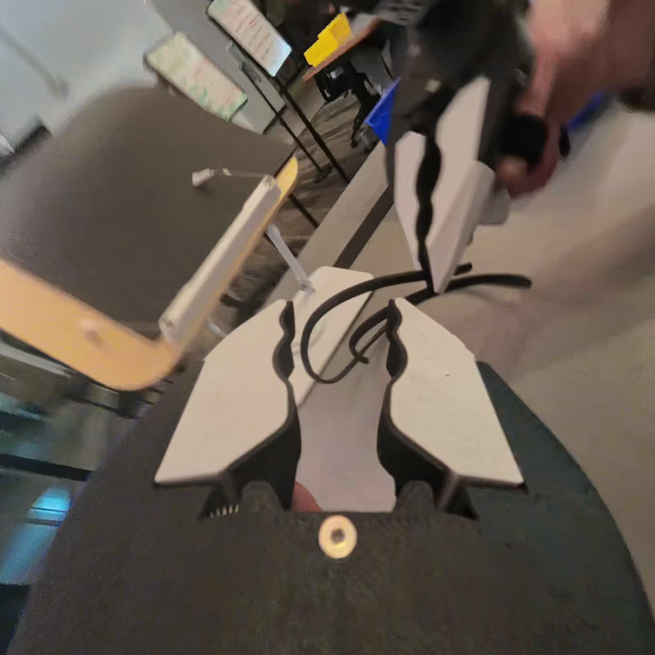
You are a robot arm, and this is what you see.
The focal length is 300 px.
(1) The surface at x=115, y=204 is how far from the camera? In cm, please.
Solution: 36.0
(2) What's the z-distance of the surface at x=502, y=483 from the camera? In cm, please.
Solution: 5.9
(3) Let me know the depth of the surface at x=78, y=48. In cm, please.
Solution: 326.6
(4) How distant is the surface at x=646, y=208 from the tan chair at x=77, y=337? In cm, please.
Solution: 53.1
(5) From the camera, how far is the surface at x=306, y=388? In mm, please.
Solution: 391
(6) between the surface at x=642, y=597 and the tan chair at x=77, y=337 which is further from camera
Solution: tan chair at x=77, y=337
